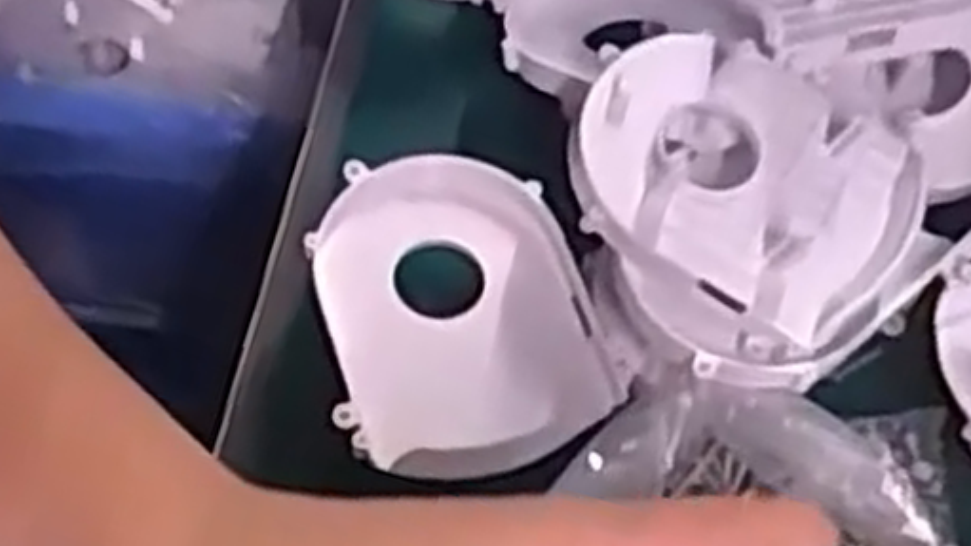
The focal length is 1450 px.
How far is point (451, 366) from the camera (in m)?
0.36
